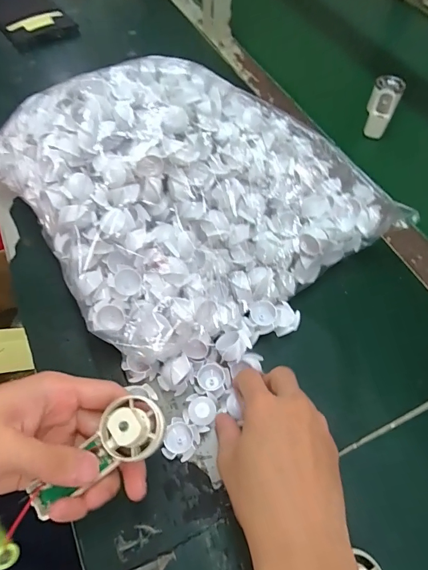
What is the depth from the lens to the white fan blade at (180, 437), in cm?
32.1
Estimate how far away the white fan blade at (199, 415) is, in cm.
33.1
